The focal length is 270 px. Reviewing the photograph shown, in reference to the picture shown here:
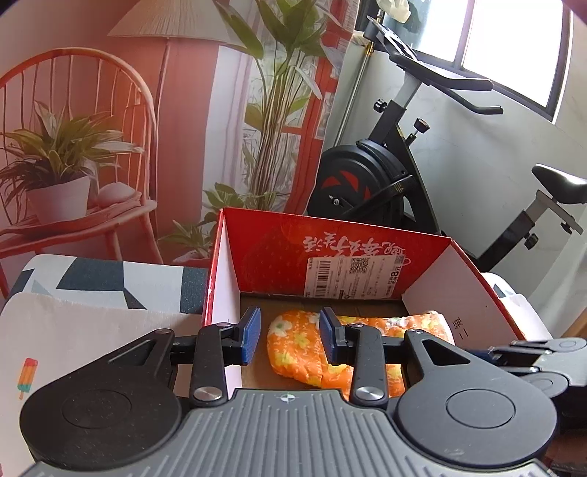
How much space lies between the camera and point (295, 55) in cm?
54.2

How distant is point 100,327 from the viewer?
261 mm

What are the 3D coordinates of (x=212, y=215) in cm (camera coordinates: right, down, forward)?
(-19.4, -8.4, 68.5)

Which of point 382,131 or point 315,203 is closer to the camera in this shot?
point 382,131

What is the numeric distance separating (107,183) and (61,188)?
0.102 m

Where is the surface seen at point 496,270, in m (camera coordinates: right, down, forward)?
(0.877, 0.098, 0.908)

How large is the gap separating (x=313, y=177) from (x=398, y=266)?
1.884ft

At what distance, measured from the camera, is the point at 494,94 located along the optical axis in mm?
714

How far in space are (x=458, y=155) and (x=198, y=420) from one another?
3.995ft

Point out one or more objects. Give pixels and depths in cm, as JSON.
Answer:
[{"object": "paper label", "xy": [352, 276], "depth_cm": 34.3}, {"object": "box", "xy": [272, 252], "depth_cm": 31.0}]

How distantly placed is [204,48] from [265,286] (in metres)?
0.462

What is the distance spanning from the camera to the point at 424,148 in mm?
1049

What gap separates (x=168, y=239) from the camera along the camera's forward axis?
639 millimetres

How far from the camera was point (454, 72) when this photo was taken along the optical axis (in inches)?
34.81

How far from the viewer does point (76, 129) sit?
1.133 feet

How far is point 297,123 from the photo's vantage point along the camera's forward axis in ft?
2.237

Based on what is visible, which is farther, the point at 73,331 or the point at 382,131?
the point at 382,131

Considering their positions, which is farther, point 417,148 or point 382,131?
point 417,148
